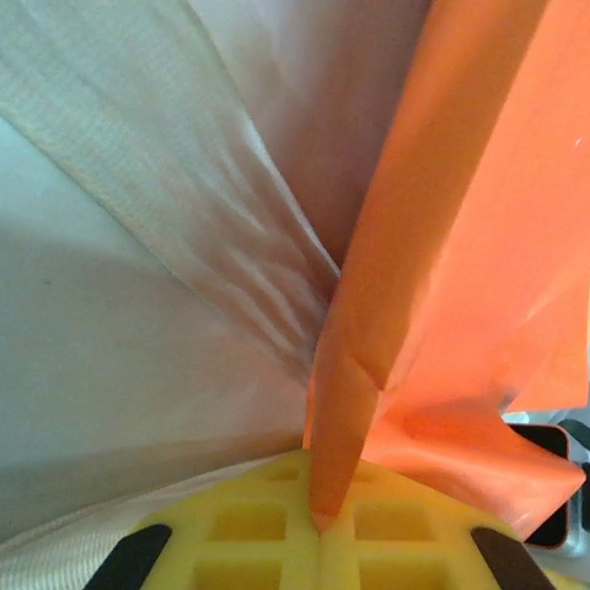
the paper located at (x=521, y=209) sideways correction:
right 0.063 meters
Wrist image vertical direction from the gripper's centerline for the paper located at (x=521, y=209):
up
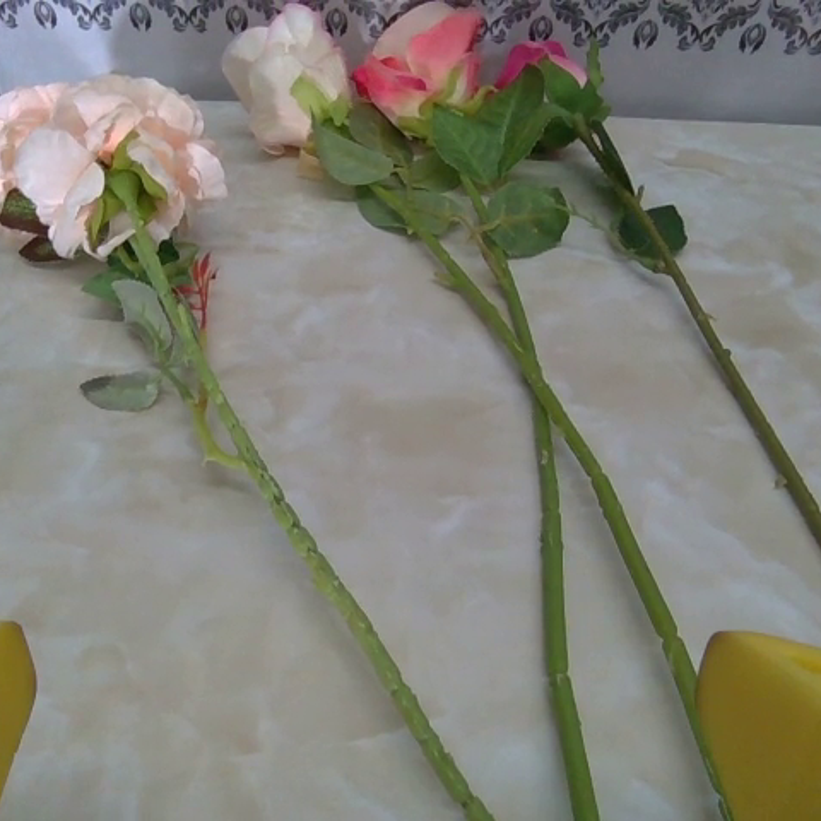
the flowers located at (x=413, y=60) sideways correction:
right 0.024 meters
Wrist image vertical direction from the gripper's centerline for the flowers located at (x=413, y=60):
up
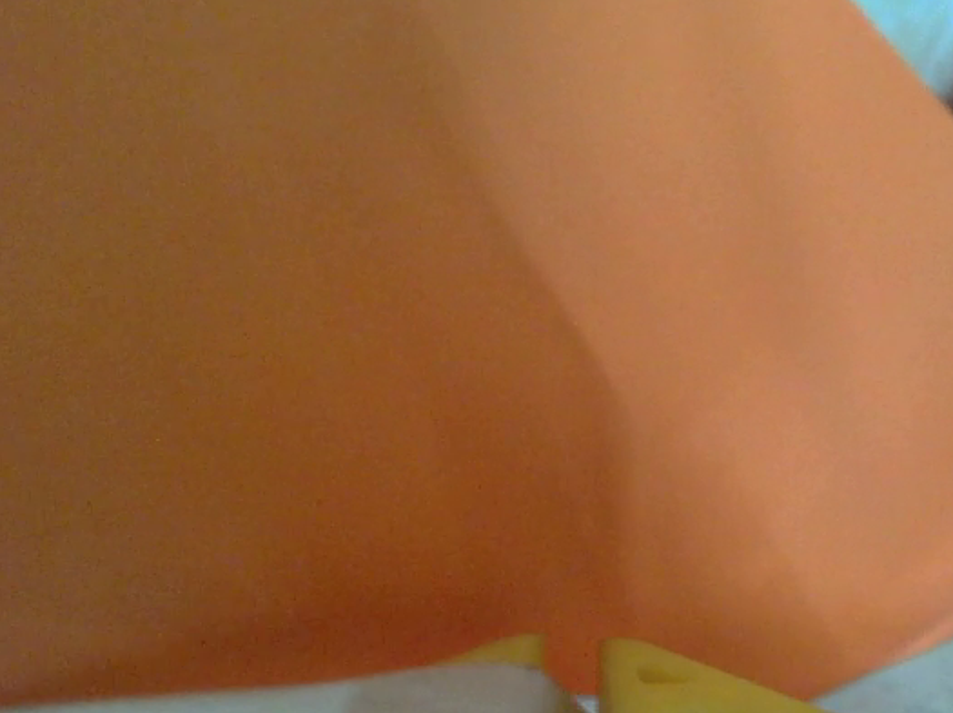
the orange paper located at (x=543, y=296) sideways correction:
left 0.003 meters
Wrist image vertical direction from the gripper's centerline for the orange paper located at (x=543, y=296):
up
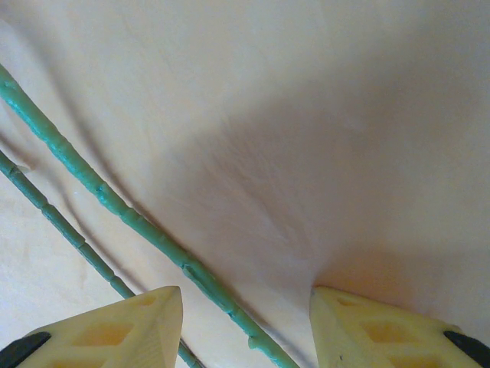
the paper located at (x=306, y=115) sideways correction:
right 0.013 meters
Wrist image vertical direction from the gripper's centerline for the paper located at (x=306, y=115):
up
